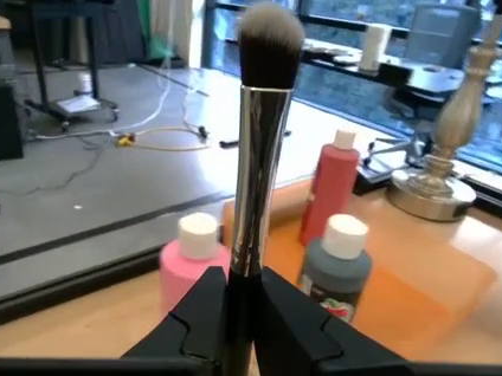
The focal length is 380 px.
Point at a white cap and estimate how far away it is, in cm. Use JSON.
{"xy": [345, 235], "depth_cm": 26.5}
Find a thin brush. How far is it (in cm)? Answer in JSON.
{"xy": [271, 31], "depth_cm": 6.9}
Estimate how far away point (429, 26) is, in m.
2.705
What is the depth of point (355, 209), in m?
0.625
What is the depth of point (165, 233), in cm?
196.5
